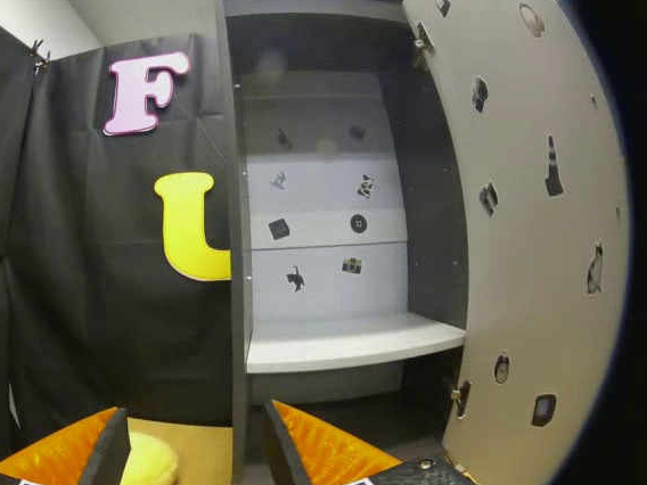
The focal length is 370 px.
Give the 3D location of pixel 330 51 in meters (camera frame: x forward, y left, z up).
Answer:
(0.676, -0.050, 0.449)

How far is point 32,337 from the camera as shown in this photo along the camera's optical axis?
794 millimetres

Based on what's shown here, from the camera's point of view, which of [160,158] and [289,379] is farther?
[160,158]

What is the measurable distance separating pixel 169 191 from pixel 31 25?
208.0 centimetres

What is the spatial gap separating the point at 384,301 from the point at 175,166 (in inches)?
27.12

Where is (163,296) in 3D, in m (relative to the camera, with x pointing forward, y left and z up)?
(0.866, 0.409, -0.165)

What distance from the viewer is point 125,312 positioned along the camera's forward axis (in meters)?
0.845

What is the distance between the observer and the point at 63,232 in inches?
33.36

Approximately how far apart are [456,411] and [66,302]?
100.3cm

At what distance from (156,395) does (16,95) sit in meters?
1.337

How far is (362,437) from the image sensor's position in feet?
1.848

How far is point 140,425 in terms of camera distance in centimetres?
75.9

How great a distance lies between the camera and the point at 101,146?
3.029 feet

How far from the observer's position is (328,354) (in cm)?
48.0

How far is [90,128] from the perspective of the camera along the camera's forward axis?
0.927m

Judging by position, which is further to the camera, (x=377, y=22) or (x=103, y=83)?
(x=103, y=83)

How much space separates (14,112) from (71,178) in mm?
473

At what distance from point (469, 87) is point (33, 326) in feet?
4.129

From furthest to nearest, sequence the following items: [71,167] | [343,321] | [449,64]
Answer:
[71,167]
[343,321]
[449,64]

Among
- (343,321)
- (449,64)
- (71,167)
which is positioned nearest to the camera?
(449,64)

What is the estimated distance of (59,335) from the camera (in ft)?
2.656

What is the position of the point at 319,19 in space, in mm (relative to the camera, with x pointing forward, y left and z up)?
(528, -32, 433)
